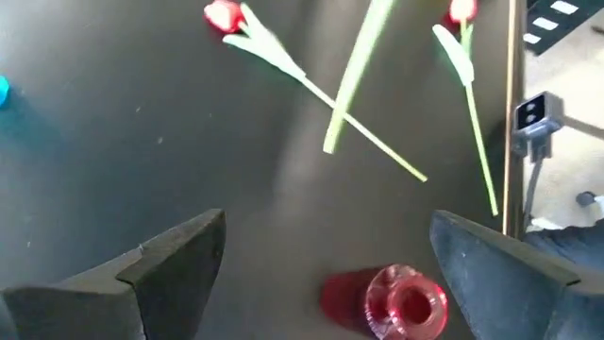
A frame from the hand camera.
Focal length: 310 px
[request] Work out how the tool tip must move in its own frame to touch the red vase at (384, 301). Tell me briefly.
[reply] It's 0.039 m right, 0.082 m down and 0.052 m forward.
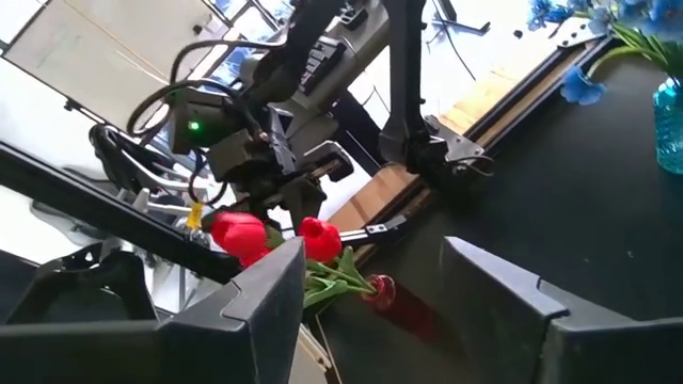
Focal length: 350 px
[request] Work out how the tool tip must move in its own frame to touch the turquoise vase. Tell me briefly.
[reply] It's 0.335 m right, 0.020 m up and 0.290 m forward.
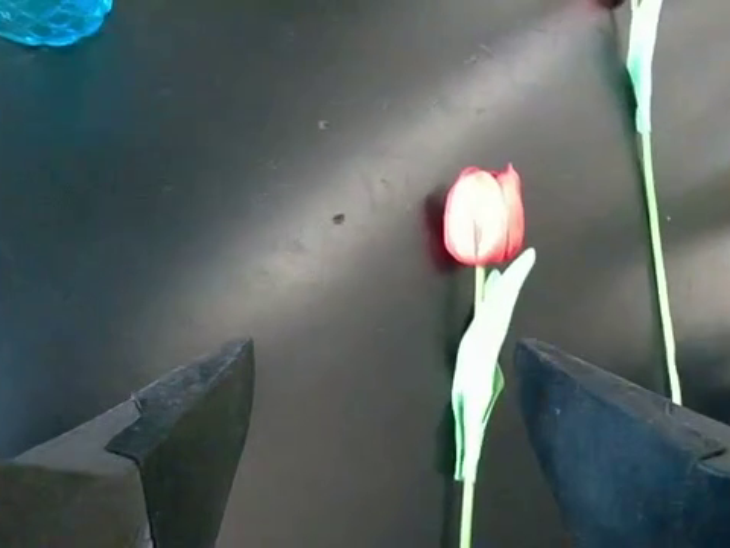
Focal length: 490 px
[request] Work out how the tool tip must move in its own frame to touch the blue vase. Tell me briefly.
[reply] It's 0.123 m left, 0.082 m up and 0.097 m forward.
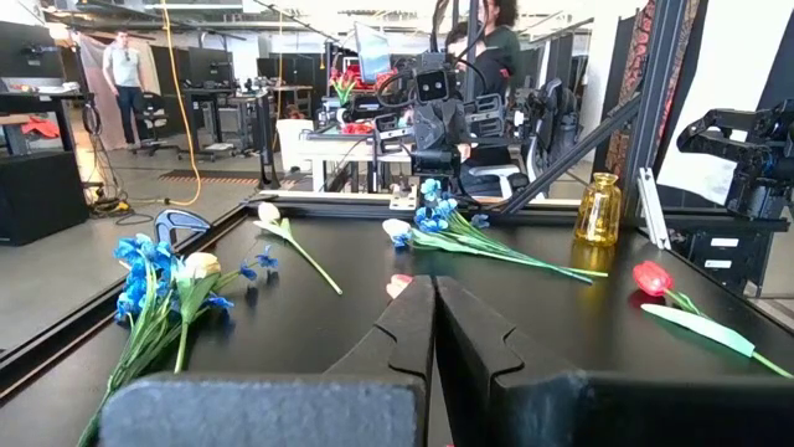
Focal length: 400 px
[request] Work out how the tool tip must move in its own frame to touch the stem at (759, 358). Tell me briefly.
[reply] It's 0.327 m right, 0.188 m down and 0.214 m forward.
